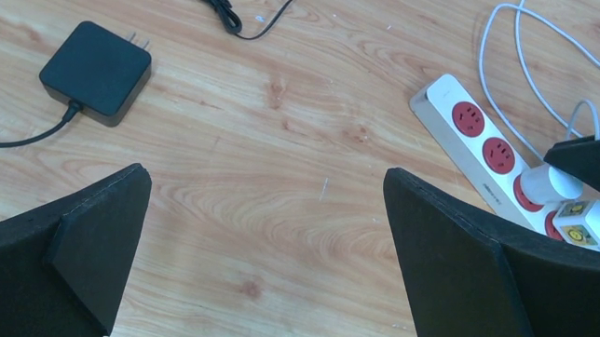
With respect to the black adapter at [96, 70], the fingertips show up on the right side of the frame.
Horizontal direction the power strip at [458, 124] must be moved in the image to align with the gripper: left.
Looking at the image, the power strip at [458, 124] is positioned relative to the black adapter at [96, 70] in this vertical direction: down.
